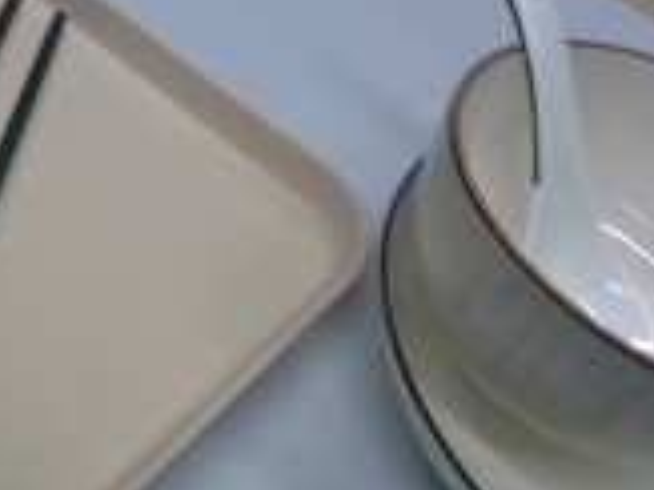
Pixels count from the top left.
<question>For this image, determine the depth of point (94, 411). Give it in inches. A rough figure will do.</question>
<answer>Depth: 8 in.</answer>
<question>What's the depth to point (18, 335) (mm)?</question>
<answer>Close to 211 mm.</answer>
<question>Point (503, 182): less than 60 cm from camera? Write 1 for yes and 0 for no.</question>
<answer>1</answer>
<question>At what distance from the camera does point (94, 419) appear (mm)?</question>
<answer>Roughly 204 mm from the viewpoint.</answer>
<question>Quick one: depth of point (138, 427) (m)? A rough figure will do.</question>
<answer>The camera is 0.21 m from point (138, 427).</answer>
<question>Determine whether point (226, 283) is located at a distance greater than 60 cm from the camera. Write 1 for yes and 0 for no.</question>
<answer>0</answer>
